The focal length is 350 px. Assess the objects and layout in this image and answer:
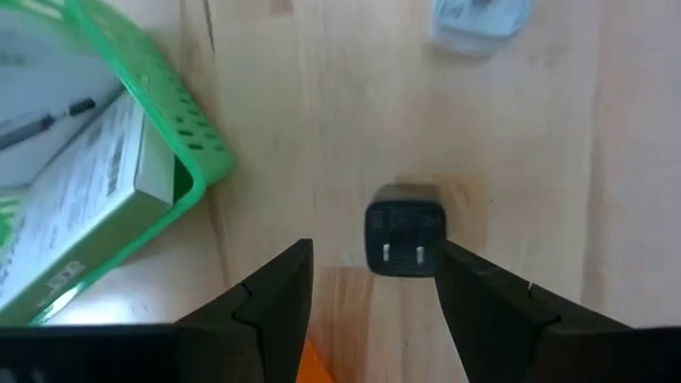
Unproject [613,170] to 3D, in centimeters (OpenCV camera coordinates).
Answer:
(15.3, -1.4, 19.3)

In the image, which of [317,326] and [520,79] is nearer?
[520,79]

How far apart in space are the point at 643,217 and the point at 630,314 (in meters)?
0.06

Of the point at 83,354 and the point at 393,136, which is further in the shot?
the point at 393,136

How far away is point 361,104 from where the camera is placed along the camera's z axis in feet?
0.68

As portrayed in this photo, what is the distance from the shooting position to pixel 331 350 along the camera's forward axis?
0.23 metres

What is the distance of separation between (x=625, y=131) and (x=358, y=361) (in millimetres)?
212

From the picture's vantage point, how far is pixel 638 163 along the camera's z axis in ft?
0.62

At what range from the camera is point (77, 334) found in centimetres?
3.4

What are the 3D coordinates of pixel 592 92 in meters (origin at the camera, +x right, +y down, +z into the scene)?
(0.138, -0.057, 0.189)

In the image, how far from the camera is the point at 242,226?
0.23 metres

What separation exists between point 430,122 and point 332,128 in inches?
2.32

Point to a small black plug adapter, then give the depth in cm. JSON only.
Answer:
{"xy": [404, 238], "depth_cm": 17.6}

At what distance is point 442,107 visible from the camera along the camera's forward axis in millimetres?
202

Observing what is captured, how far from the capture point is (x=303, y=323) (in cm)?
8.9

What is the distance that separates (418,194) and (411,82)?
6.7 cm

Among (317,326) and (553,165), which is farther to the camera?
(317,326)

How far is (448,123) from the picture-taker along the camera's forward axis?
0.665ft
